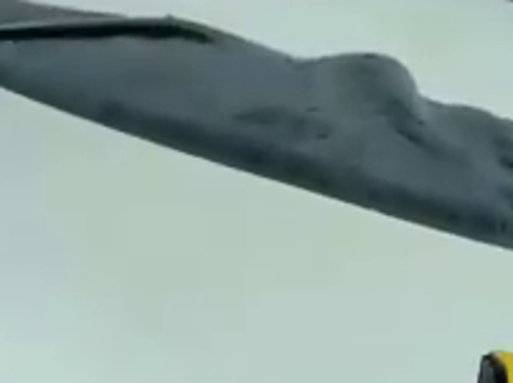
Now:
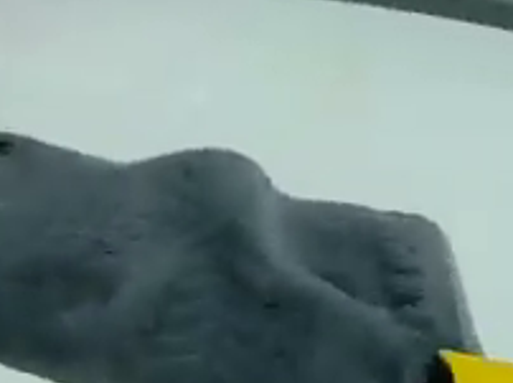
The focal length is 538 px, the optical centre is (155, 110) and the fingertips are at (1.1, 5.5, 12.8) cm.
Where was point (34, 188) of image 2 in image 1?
[238, 64]
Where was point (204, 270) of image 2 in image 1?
[384, 128]
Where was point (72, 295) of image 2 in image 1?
[293, 133]
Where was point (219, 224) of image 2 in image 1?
[389, 102]
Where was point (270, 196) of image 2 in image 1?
[418, 95]
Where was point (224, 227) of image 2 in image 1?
[393, 104]
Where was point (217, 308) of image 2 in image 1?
[398, 151]
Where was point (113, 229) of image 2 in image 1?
[309, 97]
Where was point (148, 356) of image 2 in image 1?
[359, 173]
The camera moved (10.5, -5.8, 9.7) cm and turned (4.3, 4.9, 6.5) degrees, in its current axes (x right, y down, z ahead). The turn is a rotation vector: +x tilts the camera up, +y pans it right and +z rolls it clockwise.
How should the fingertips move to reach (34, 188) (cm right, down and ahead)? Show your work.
In image 1: (238, 64)
Lens distortion: small
With the camera's turn undone = (238, 64) rotated by (-4.3, -4.9, -6.5) degrees = (188, 98)
Parallax in x = 188 - 34 = 154 px
Pixels from centre = 188 - 155 = 33 px
Depth = (focal length · move right - pixels from centre · move ahead) / parallax = (538 · 10.5 - 33 · 9.7) / 154 = (5649 - 320.1) / 154 = 5328.9 / 154 = 34.6 cm
Right of the camera ≈ -8.0 cm
Down from the camera ≈ 5.2 cm
From the fingertips = (right, down, depth) - fingertips = (-8.0, 5.2, 34.6) - (1.1, 5.5, 12.8) = (-9.1, -0.3, 21.8) cm
If I closed now, would that point be between the fingertips? no
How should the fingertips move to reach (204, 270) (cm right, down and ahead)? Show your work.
In image 1: (384, 128)
Lens distortion: too large to triangulate
Depth by eye ≈ 26.3 cm
Right of the camera ≈ 2.5 cm
Down from the camera ≈ 8.1 cm
From the fingertips = (right, down, depth) - fingertips = (2.5, 8.1, 26.3) - (1.1, 5.5, 12.8) = (1.4, 2.6, 13.5) cm
If I closed now, would that point be between the fingertips? no
